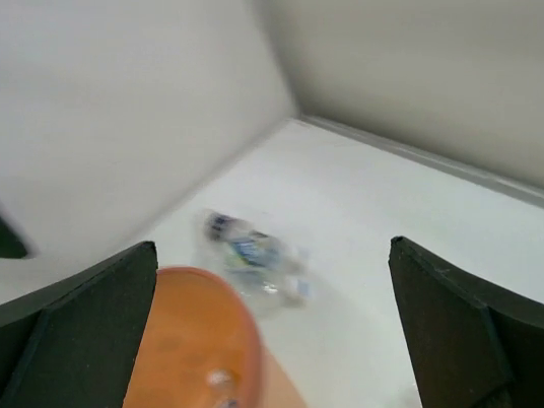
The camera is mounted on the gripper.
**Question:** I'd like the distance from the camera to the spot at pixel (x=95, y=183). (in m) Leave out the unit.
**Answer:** 0.853

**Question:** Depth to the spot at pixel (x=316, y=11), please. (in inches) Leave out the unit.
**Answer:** 31.4

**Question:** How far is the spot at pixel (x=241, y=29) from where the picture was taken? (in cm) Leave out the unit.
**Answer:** 91.7

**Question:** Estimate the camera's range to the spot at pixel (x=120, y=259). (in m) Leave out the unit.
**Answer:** 0.121

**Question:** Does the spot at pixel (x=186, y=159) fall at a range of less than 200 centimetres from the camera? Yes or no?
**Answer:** yes

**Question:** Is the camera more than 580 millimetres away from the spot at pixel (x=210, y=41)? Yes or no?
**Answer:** yes

